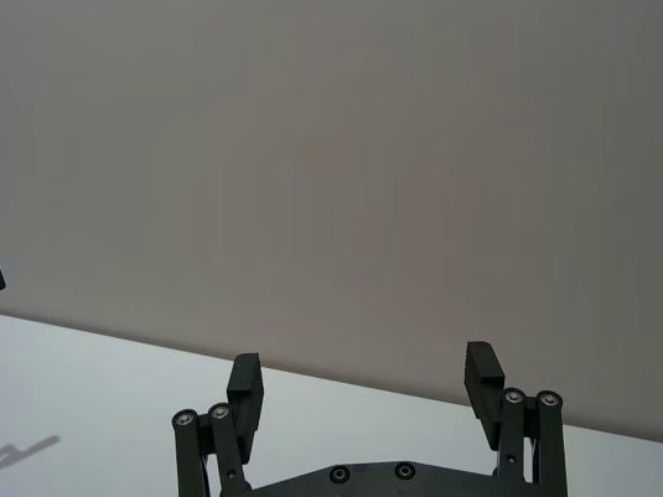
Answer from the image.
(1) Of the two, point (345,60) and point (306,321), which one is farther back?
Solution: point (306,321)
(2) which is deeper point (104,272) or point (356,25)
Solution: point (104,272)
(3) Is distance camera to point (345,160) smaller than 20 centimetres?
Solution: no
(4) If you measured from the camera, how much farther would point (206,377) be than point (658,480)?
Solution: around 10.4 centimetres
